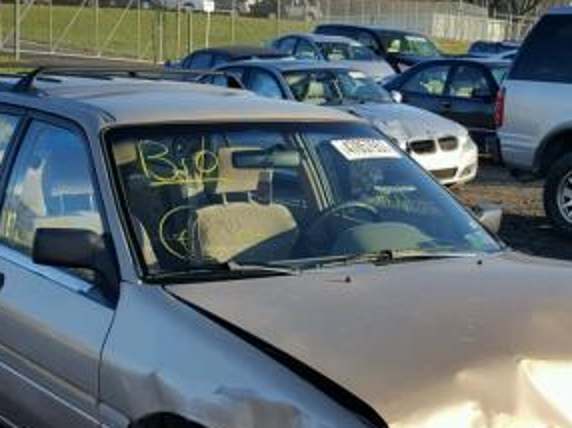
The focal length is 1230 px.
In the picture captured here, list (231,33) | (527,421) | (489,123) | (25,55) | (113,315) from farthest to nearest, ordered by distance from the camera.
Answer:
1. (231,33)
2. (25,55)
3. (489,123)
4. (113,315)
5. (527,421)

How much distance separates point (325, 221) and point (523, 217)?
28.2 ft

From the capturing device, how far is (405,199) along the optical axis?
4.96m

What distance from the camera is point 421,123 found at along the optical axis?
13.4 meters

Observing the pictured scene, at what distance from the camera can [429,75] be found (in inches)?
714

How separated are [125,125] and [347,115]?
116 cm

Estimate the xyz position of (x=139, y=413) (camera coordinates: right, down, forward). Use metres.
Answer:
(-0.47, 0.63, 3.86)

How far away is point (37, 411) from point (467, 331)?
1771 millimetres

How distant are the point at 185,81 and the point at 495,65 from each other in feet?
40.1

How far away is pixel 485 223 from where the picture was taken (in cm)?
515

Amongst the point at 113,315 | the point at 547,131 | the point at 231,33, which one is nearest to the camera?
the point at 113,315

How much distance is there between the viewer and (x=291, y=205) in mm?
4748

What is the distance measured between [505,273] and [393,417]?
1320 mm

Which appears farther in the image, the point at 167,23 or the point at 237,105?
the point at 167,23

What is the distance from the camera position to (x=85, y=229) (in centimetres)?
442

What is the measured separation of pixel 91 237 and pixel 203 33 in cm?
3909

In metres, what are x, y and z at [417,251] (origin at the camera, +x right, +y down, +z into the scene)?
(0.49, 0.14, 4.65)

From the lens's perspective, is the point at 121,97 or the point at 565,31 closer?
the point at 121,97

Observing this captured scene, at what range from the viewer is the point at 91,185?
4.53m

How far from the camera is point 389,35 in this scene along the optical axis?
89.8ft

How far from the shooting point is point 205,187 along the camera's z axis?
4.61m

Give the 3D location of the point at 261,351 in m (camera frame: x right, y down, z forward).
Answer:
(-0.07, 0.40, 3.59)

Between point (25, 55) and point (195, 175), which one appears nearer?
point (195, 175)
